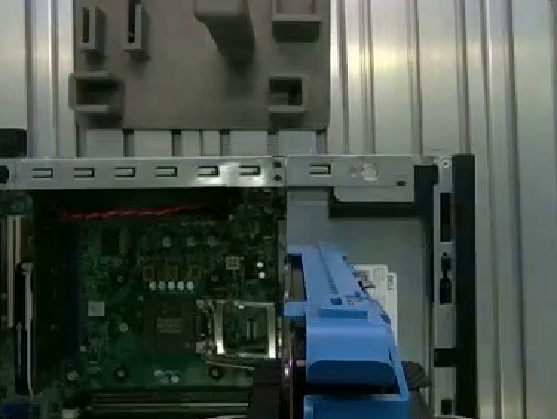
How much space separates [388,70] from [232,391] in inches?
11.34

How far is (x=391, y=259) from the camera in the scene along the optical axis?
330 millimetres

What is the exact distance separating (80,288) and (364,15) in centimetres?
32.0

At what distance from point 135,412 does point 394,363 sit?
0.398 meters

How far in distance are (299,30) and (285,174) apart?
188 millimetres

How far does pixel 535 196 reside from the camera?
0.486 meters

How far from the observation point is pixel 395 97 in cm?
48.3

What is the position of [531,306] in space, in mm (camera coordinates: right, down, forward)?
(211, 81, 492)

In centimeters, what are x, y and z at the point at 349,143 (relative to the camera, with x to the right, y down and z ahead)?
(5.9, -5.5, 48.6)

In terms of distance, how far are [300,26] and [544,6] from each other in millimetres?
210

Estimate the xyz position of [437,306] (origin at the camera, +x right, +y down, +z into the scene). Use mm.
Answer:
(86, 52, 322)

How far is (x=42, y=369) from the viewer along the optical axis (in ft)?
1.380

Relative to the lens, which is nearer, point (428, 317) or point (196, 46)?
point (428, 317)

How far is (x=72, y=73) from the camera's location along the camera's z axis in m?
0.440

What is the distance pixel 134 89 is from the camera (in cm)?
47.7

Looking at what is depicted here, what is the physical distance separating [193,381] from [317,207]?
0.723 feet

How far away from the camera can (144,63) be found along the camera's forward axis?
47.6 centimetres

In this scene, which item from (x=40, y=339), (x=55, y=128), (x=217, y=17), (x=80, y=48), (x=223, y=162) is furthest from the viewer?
(x=55, y=128)

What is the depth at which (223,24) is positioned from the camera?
1.194 feet

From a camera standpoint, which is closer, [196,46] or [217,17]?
[217,17]

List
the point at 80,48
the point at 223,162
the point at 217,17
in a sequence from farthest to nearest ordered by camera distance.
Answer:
the point at 80,48 > the point at 217,17 > the point at 223,162

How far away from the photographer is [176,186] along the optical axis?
12.40 inches

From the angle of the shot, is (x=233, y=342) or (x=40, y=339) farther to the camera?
(x=233, y=342)
